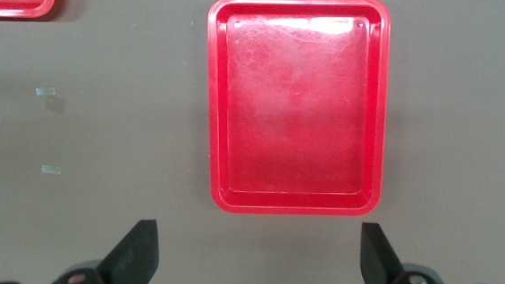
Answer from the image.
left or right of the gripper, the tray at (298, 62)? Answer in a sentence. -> For alignment with the tray at (298, 62), the direction of travel is right.
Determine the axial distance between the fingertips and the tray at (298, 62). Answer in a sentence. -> Along the gripper's pointing direction, the tray at (298, 62) lies ahead of the fingertips by 15.1 in.
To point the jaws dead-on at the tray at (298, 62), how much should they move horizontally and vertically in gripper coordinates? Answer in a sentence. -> In the gripper's own frame, pointing the fingers straight at the tray at (298, 62) calls for a shift of 1.3 in right and 3.1 in up.
